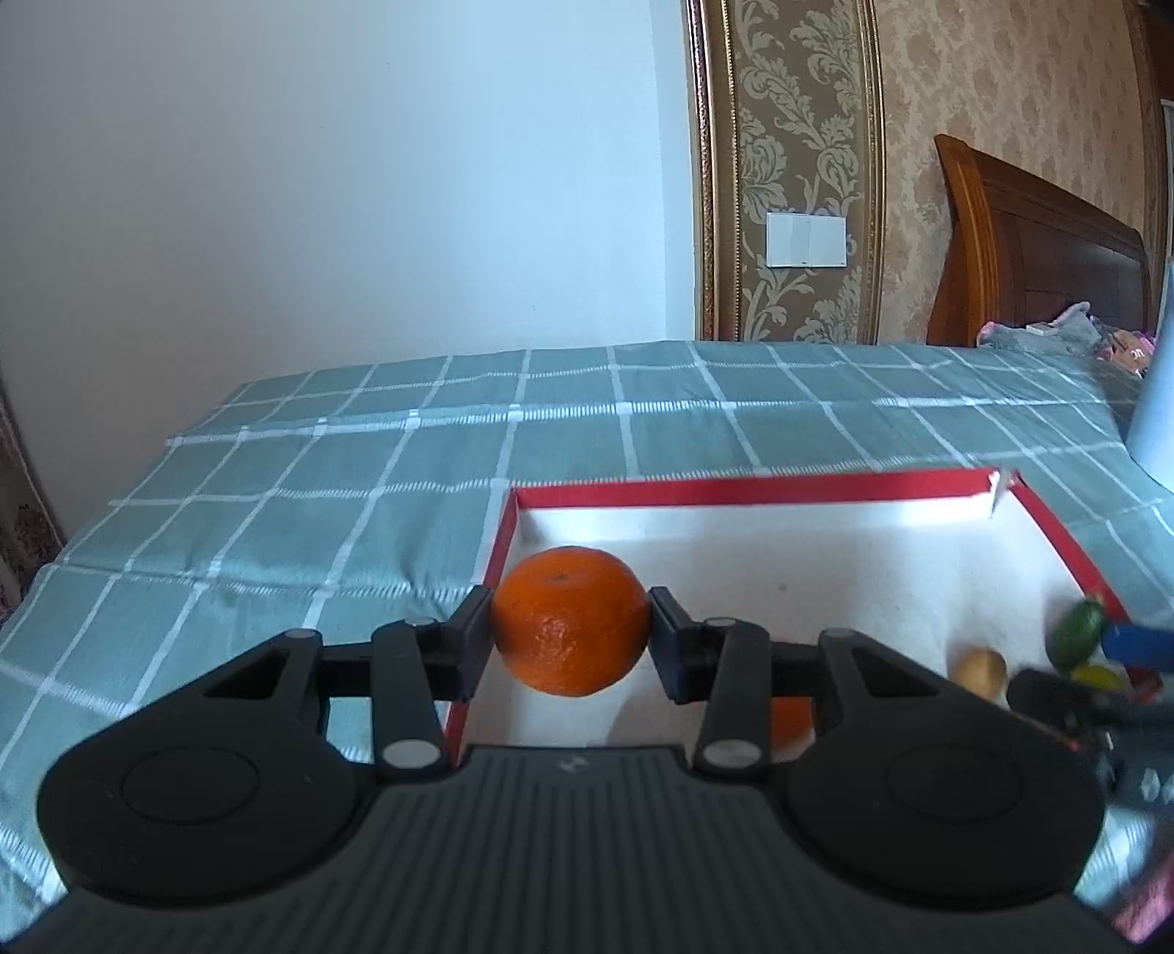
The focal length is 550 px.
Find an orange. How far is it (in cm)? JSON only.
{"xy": [572, 621], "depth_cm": 12.4}
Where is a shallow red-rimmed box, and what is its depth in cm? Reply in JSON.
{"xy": [935, 564], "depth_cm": 25.9}
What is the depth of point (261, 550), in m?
0.312
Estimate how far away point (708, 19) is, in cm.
58.2
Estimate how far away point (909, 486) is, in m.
0.284
